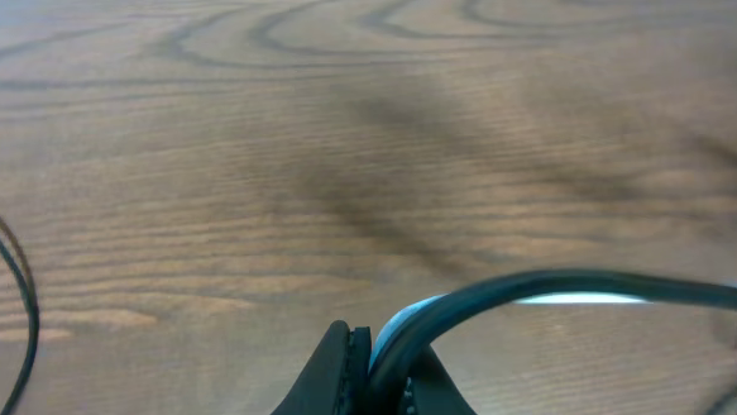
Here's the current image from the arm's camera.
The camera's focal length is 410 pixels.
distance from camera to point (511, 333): 295 millimetres
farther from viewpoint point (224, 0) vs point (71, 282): point (224, 0)
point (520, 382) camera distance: 284 millimetres
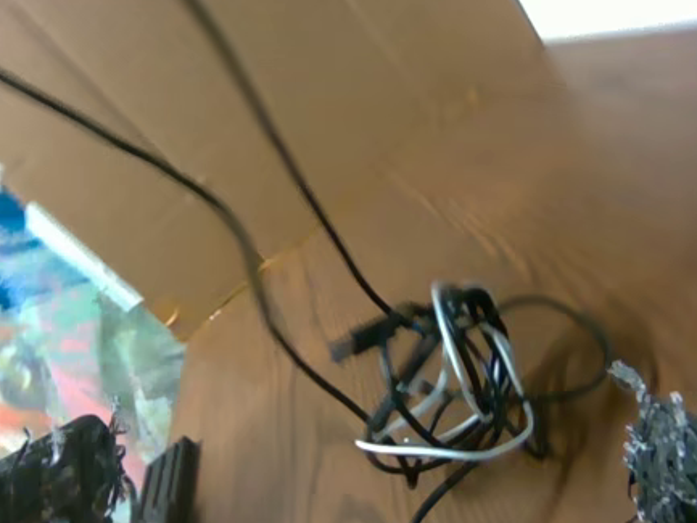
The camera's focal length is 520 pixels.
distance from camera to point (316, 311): 655 millimetres
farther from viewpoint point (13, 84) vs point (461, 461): point (13, 84)
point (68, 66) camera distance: 776 millimetres
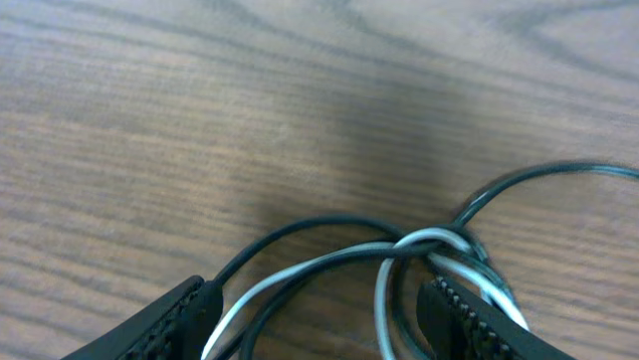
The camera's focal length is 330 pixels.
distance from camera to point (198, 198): 159 millimetres
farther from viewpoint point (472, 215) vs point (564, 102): point (564, 102)
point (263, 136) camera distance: 171 millimetres
